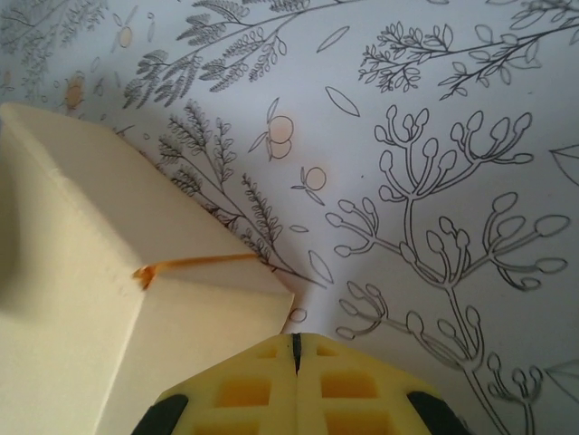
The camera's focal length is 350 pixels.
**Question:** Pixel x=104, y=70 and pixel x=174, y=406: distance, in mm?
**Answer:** ~162 mm

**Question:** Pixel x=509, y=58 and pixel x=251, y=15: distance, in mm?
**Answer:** ~80 mm

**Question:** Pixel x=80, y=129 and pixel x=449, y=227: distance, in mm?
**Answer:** ~139 mm

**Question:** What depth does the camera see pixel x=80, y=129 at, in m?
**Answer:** ~0.140 m

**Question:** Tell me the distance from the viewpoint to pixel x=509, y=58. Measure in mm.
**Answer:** ~77 mm

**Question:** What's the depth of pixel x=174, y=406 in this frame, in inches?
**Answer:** ~2.3 in

